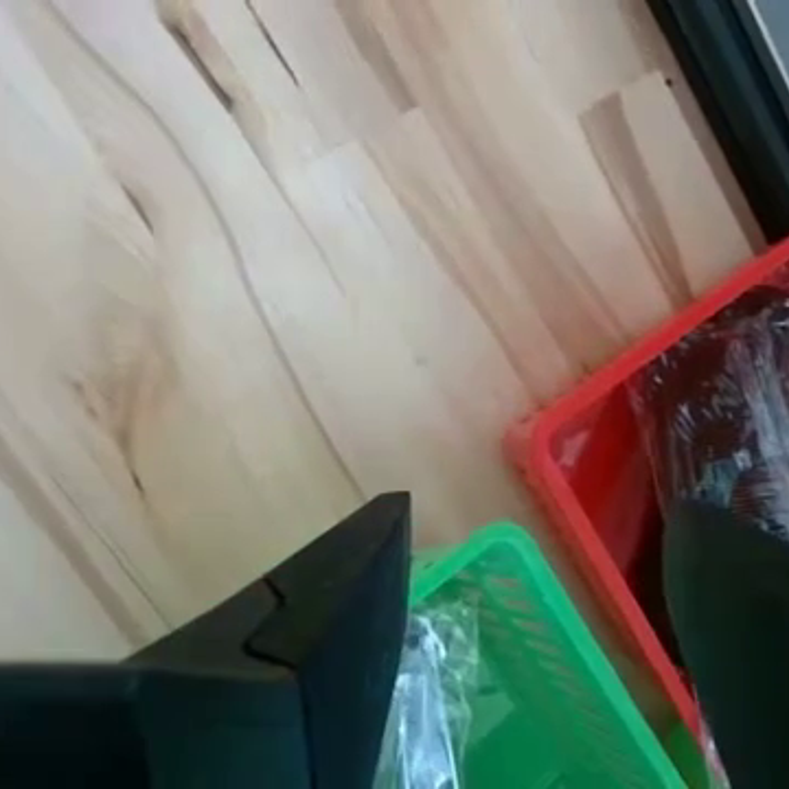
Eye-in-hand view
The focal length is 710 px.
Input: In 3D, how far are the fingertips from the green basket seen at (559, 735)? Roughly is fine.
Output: 133 mm
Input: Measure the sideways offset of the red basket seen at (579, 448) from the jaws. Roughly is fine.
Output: right by 25 mm
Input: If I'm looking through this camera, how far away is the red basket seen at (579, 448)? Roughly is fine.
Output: 233 mm
